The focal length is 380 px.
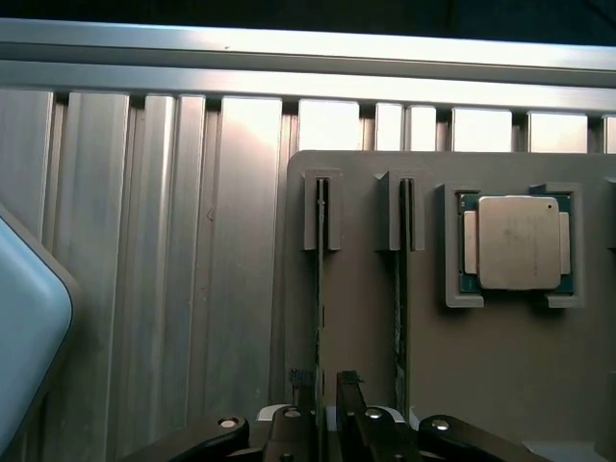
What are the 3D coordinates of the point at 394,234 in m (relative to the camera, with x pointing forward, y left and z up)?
(0.162, -0.037, 0.000)

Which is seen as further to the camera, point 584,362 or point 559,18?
point 559,18

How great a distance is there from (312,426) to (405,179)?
0.11 m

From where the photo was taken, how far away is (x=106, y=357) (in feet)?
0.62

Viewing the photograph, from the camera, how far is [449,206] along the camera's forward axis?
176 mm

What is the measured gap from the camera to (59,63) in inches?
7.72

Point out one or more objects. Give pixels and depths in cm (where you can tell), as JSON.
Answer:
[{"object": "ram", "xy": [320, 289]}, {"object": "holder", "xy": [358, 319], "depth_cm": 18.3}, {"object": "square processor chip", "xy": [518, 243], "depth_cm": 17.1}]

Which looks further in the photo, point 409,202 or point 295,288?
point 295,288

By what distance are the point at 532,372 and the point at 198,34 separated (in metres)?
0.24

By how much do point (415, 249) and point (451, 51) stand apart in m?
0.11

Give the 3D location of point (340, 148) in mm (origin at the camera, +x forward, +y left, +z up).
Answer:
(194, -17, 44)

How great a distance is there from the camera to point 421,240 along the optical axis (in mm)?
162

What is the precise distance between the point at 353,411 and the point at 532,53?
0.671 feet

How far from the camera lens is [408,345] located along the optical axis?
0.17 m

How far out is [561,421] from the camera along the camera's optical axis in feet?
0.59

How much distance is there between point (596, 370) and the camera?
0.599 feet

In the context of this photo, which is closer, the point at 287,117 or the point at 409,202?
the point at 409,202

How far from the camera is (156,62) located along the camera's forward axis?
0.647ft
